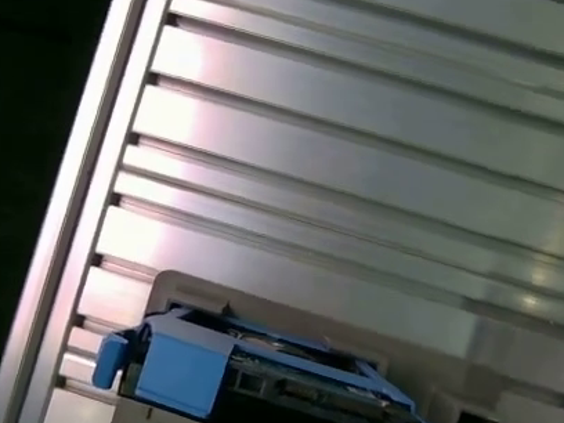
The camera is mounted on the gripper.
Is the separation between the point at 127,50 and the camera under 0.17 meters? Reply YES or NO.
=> NO
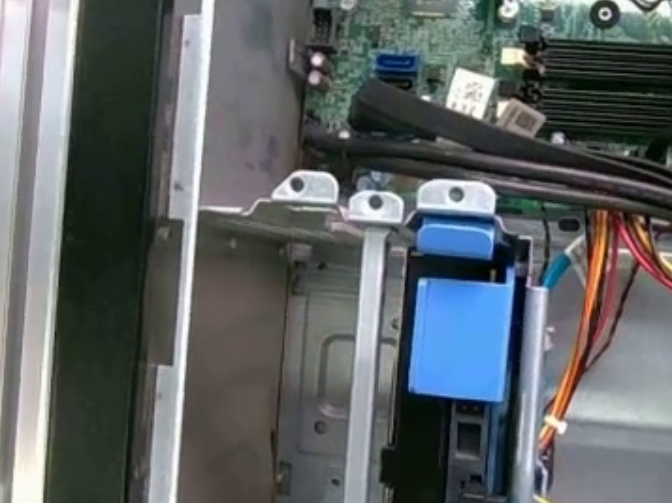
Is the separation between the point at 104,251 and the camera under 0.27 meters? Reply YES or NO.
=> YES
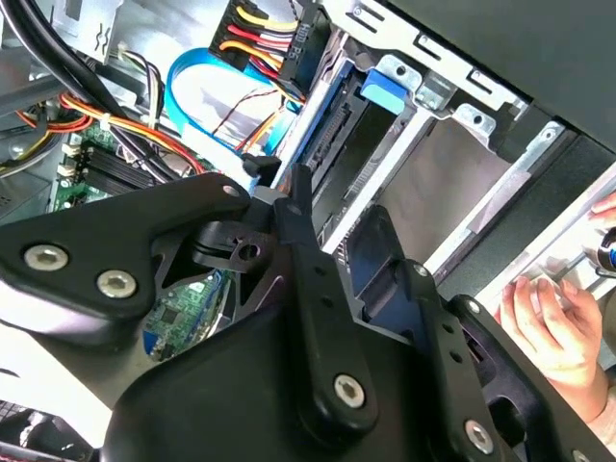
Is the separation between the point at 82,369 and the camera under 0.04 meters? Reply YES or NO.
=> NO
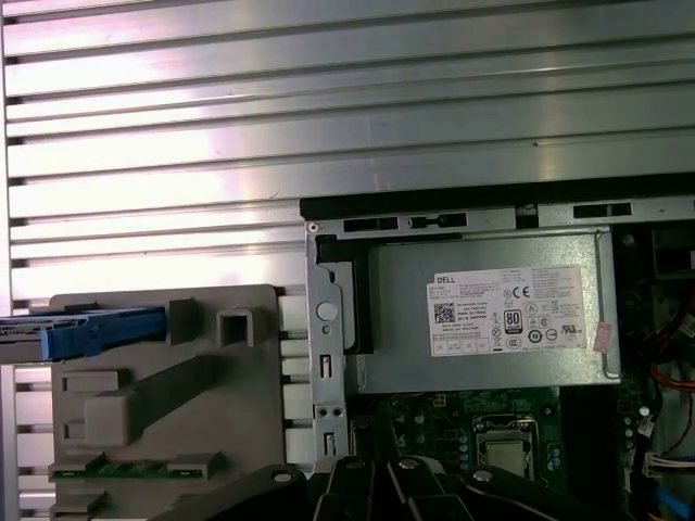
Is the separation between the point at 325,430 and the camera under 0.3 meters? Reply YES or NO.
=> YES
